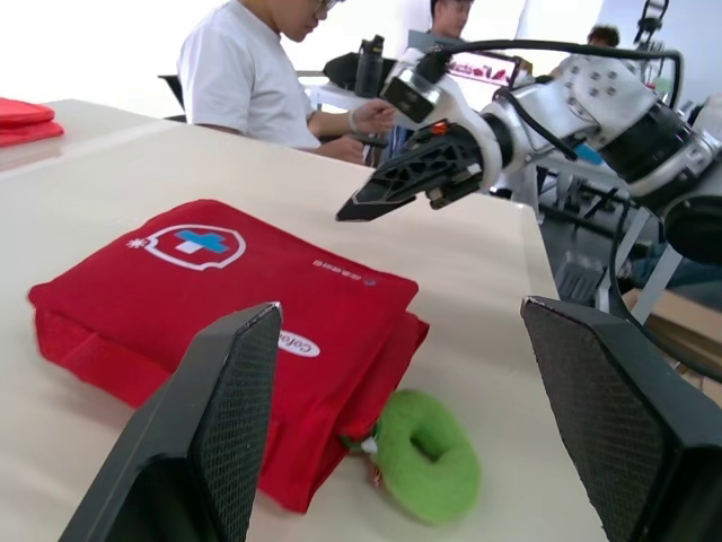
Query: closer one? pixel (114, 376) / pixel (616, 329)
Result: pixel (616, 329)
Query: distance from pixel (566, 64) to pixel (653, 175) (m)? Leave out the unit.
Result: 0.106
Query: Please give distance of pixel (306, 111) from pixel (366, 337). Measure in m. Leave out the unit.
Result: 1.015
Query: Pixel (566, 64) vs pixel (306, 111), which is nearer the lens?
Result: pixel (566, 64)
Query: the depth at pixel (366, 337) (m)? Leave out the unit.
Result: 0.227
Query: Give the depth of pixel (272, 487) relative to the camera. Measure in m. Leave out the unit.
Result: 0.183
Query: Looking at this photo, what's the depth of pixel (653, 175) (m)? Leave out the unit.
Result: 0.329
